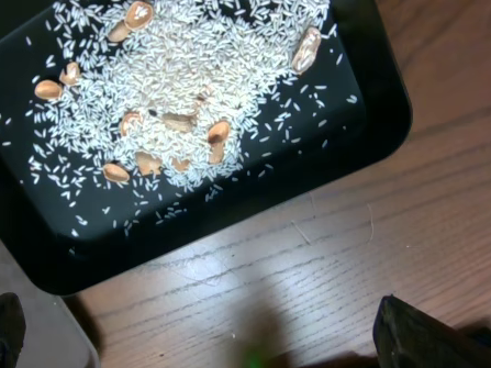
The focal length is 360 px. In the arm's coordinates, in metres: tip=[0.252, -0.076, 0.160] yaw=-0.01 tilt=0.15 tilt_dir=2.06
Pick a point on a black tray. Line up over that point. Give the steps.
Black tray: at (67, 261)
Spot straight below the gripper: (213, 176)
Gap right in the picture ≈ -0.116 m
Gap up in the picture ≈ -0.073 m
Picture right, in the arm's axes = (cos(yaw), sin(yaw)) = (cos(-0.01), sin(-0.01)) = (1.000, -0.010)
Picture up, in the arm's axes = (-sin(yaw), cos(yaw)) = (0.010, 1.000)
Move = gap right × picture right + gap up × picture up = -0.116 × (1.000, -0.010) + (-0.073) × (0.010, 1.000) = (-0.117, -0.072) m
New position = tip + move = (0.252, -0.076) + (-0.117, -0.072) = (0.135, -0.148) m
Length of the move = √((-0.117)² + (-0.072)²) = 0.137 m
Lined up already (within 0.02 m)? 0.137 ≥ 0.02, so no
